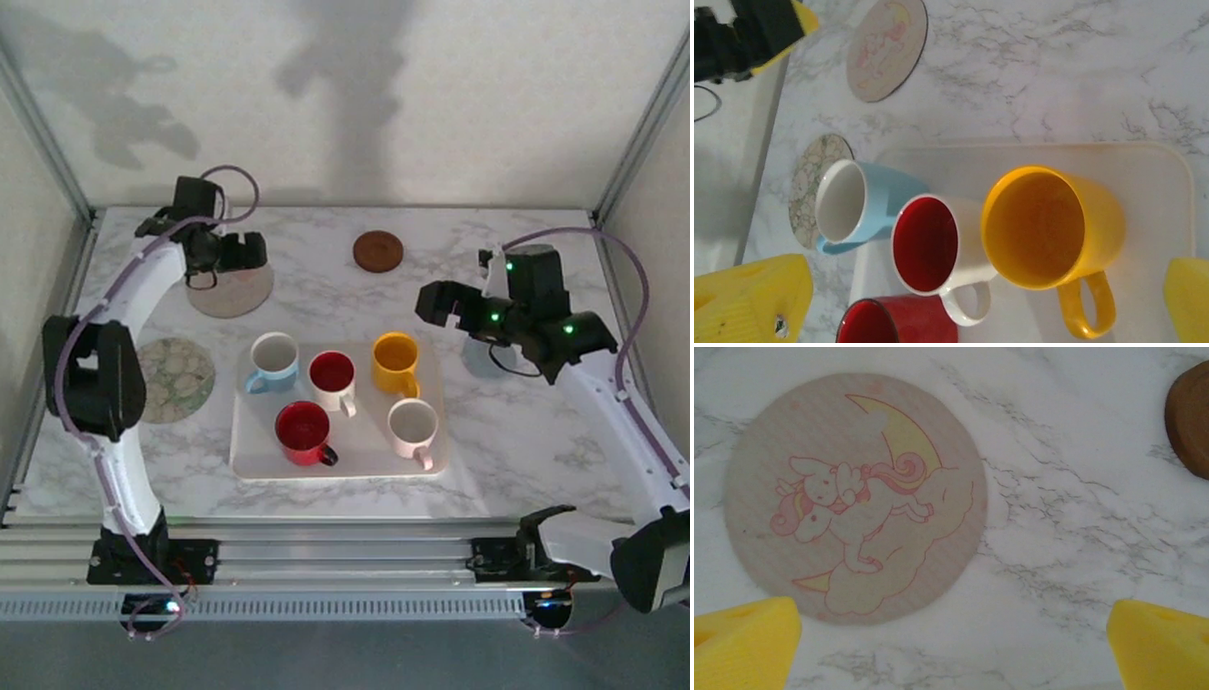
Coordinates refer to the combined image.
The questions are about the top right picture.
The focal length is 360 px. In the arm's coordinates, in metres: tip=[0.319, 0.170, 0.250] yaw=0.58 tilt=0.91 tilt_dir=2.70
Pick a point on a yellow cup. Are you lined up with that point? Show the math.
Yellow cup: pixel (1051, 228)
Spot straight below the gripper: (1159, 259)
Error right in the image: about -0.085 m
Error up in the image: about 0.026 m
Image right, in the arm's axes = (cos(yaw), sin(yaw)) = (cos(0.58), sin(0.58)) = (0.836, 0.548)
Image up, in the arm's axes = (-sin(yaw), cos(yaw)) = (-0.548, 0.836)
Move = error right * image right + error up * image up = -0.085 * (0.836, 0.548) + 0.026 * (-0.548, 0.836) = (-0.085, -0.025) m
Target = tip + move = (0.319, 0.170) + (-0.085, -0.025) = (0.234, 0.145) m
Length of the move = sqrt((-0.085)^2 + (-0.025)^2) = 0.089 m
Lined up (within 0.02 m)? 0.089 >= 0.02, so no
